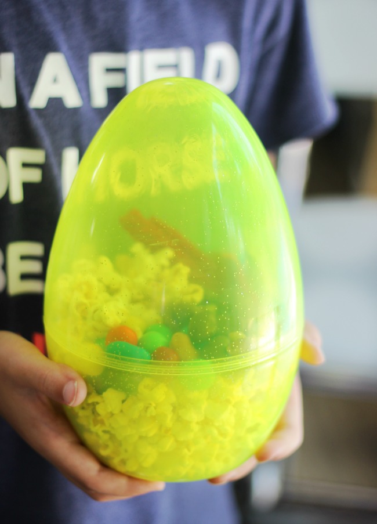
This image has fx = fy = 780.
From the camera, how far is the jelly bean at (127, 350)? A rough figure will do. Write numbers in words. Thirty-nine centimetres
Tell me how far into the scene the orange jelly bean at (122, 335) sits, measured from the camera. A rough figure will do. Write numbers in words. Thirty-nine centimetres
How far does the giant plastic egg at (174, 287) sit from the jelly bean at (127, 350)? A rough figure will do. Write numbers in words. Four centimetres
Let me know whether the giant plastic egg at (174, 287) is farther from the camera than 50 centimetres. No
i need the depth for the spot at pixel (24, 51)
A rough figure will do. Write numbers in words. Forty-seven centimetres
